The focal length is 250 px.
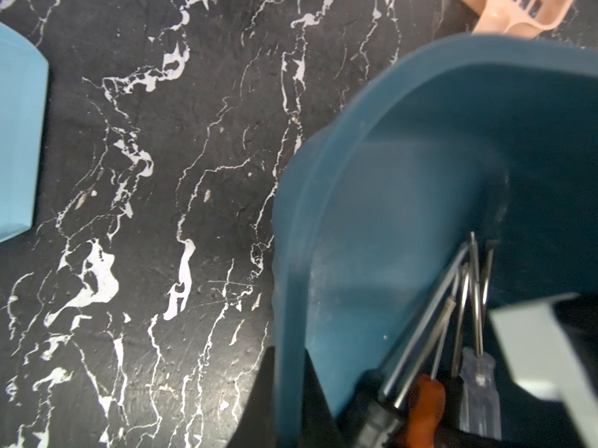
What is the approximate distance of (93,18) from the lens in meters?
0.17

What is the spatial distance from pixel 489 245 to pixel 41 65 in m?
0.32

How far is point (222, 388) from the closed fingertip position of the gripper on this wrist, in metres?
0.11

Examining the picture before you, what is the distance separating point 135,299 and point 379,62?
0.25 m

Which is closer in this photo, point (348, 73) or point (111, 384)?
point (111, 384)

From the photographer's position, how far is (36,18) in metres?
0.17

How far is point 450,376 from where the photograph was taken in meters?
0.17

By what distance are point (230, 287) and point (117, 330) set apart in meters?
0.08

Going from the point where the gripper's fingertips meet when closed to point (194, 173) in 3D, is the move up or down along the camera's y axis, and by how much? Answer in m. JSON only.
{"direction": "up", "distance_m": 0.083}

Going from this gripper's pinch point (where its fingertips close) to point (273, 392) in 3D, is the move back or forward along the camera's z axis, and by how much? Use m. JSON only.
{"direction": "back", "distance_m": 0.030}

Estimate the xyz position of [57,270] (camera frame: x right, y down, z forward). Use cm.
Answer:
(-15.9, 2.9, 16.0)

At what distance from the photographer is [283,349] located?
0.06 meters

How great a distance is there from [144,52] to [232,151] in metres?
0.09

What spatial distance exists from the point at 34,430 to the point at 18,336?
0.183ft

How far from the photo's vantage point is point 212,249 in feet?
0.58

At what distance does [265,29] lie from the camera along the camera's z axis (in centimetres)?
19.0

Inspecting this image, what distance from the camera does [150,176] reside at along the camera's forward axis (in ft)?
0.56

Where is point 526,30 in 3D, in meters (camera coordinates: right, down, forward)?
(0.187, -0.149, 0.210)

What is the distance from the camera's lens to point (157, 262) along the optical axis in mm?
170

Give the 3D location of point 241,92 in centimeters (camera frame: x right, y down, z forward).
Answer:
(-4.4, -9.2, 18.5)

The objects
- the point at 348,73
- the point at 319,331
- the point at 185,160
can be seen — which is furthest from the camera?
the point at 348,73

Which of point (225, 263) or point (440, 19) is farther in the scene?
point (440, 19)

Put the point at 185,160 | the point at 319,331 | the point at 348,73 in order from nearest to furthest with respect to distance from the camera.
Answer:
the point at 319,331, the point at 185,160, the point at 348,73

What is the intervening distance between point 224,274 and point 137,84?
14.1cm

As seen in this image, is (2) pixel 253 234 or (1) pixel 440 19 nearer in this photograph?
(2) pixel 253 234

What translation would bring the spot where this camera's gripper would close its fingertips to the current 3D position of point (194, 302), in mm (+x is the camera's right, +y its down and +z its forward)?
(-70, 2, 76)

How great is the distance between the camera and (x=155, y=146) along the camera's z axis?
6.82 inches
